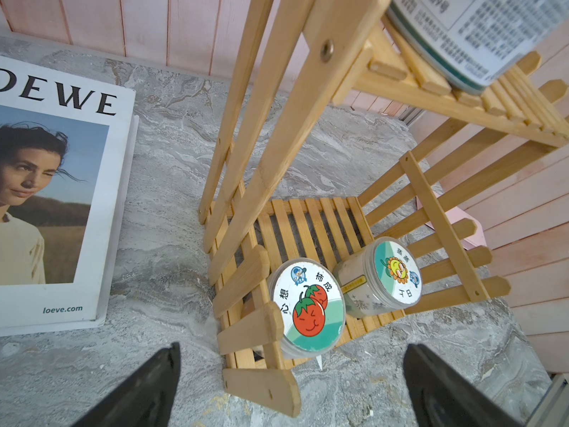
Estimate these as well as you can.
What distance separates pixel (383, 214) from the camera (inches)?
The depth is 15.8 in.
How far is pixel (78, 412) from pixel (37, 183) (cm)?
About 19.7 cm, straight-line.
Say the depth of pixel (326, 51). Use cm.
Approximately 8.8 cm.
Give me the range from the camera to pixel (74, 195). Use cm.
Depth: 24.1 cm.
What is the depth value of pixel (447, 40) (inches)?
The camera is 3.9 in from pixel (447, 40).
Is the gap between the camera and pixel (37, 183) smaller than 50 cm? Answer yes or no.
yes
